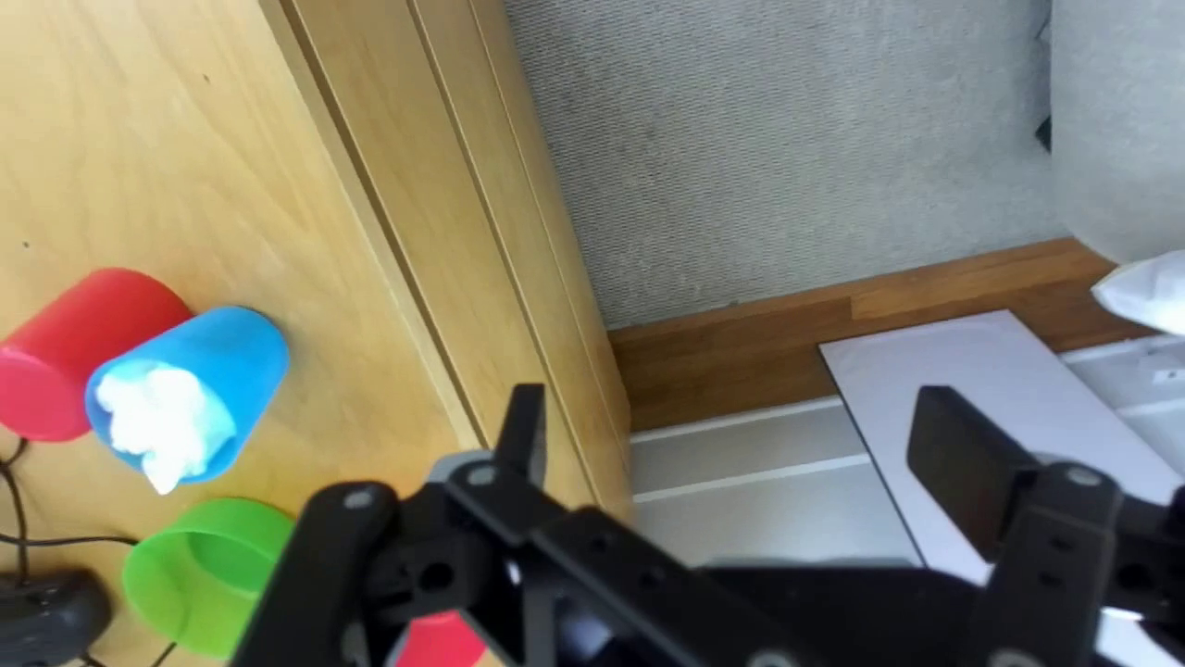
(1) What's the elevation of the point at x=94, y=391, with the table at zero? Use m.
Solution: 0.083
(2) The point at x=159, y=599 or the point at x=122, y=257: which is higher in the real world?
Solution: point at x=159, y=599
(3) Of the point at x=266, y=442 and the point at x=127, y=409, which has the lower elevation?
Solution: point at x=266, y=442
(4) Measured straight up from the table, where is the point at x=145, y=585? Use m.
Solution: 0.031
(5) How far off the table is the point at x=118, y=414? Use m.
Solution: 0.087
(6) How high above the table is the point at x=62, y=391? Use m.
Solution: 0.084
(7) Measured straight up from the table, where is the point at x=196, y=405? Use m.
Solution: 0.089
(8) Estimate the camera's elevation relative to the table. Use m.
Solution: 0.362
